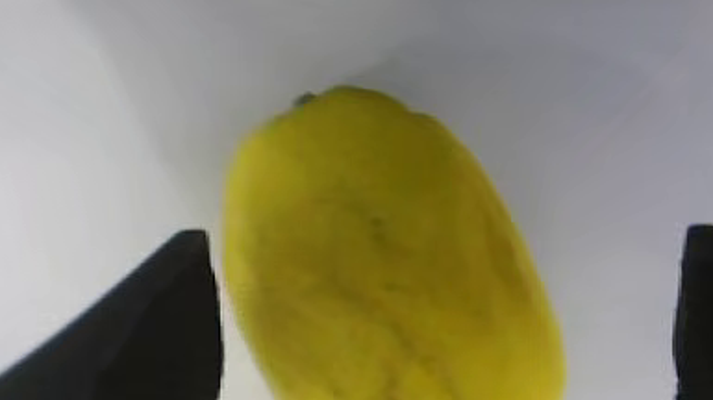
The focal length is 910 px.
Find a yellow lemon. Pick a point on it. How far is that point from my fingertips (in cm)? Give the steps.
Where the fingertips would meet: pixel (447, 290), depth ≈ 12.1 cm
Yellow lemon: pixel (397, 317), depth ≈ 12.5 cm
Forward = object depth - fingertip depth = 12.5 - 12.1 = 0.4 cm
Right of the fingertips ≈ -0.7 cm
Down from the fingertips ≈ 0.5 cm
Straight-line distance = √(forward² + right² + down²) = √(0.4² + (-0.7)² + 0.5²) = 0.9 cm
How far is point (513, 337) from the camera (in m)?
0.133
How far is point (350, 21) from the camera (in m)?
0.175
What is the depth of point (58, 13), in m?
0.157
